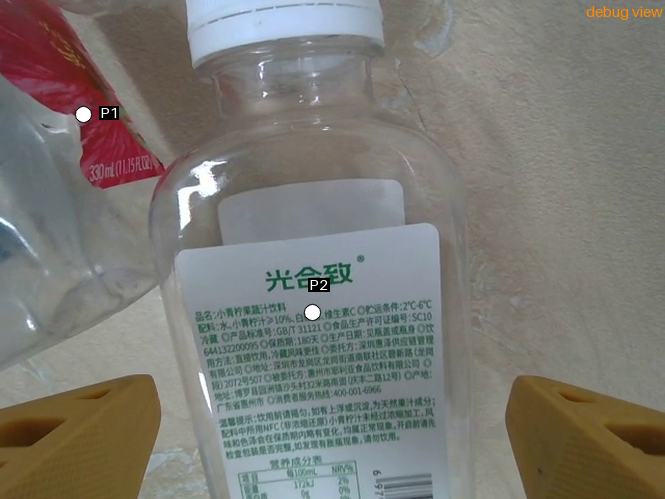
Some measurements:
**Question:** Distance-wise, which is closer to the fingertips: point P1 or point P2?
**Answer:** Point P2.

